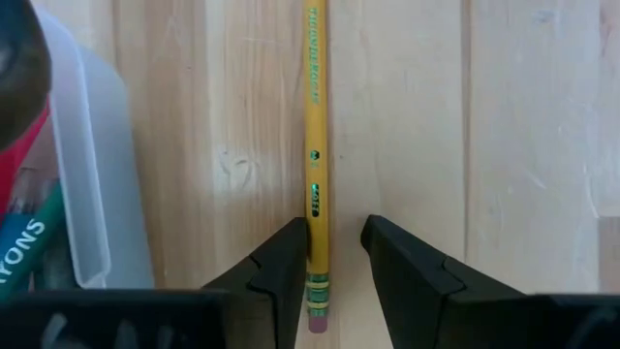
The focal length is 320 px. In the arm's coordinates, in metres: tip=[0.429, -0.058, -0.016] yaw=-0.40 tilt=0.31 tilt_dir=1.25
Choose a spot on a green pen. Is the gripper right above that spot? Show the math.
Green pen: at (20, 260)
Spot straight below the gripper: (341, 232)
Error right in the picture ≈ -0.093 m
Error up in the picture ≈ -0.003 m
Picture right, in the arm's axes = (cos(yaw), sin(yaw)) = (cos(-0.40), sin(-0.40)) = (0.921, -0.389)
Picture up, in the arm's axes = (-sin(yaw), cos(yaw)) = (0.389, 0.921)
Move = error right × picture right + error up × picture up = -0.093 × (0.921, -0.389) + (-0.003) × (0.389, 0.921) = (-0.087, 0.033) m
New position = tip + move = (0.429, -0.058) + (-0.087, 0.033) = (0.342, -0.025) m
Distance to move = √((-0.087)² + 0.033²) = 0.093 m
Lined up (within 0.02 m)? 0.093 ≥ 0.02, so no
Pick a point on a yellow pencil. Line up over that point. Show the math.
Yellow pencil: at (315, 15)
Spot straight below the gripper: (341, 232)
Error right in the picture ≈ -0.009 m
Error up in the picture ≈ 0.067 m
Picture right, in the arm's axes = (cos(yaw), sin(yaw)) = (cos(-0.40), sin(-0.40)) = (0.921, -0.389)
Picture up, in the arm's axes = (-sin(yaw), cos(yaw)) = (0.389, 0.921)
Move = error right × picture right + error up × picture up = -0.009 × (0.921, -0.389) + 0.067 × (0.389, 0.921) = (0.018, 0.065) m
New position = tip + move = (0.429, -0.058) + (0.018, 0.065) = (0.447, 0.007) m
Distance to move = √(0.018² + 0.065²) = 0.067 m
Lined up before the move (within 0.02 m)? 0.067 ≥ 0.02, so no
